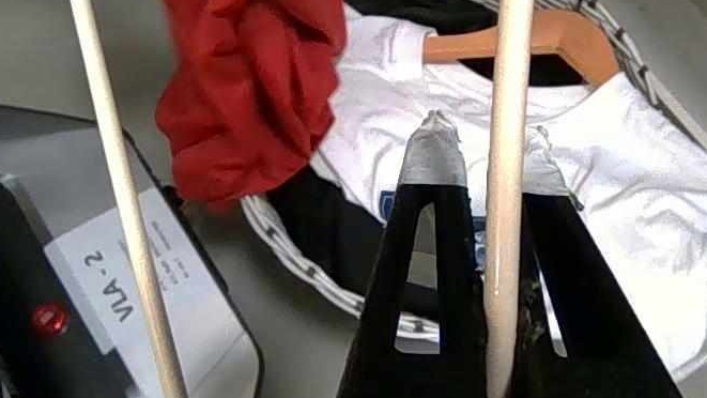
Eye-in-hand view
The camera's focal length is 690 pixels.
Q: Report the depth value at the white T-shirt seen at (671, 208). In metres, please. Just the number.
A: 0.458
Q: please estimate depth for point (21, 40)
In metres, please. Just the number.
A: 0.957
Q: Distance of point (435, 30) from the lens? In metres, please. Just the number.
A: 0.591
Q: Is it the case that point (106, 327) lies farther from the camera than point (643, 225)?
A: yes
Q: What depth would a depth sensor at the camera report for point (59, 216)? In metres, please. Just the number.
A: 0.578
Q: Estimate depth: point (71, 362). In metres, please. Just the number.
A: 0.538
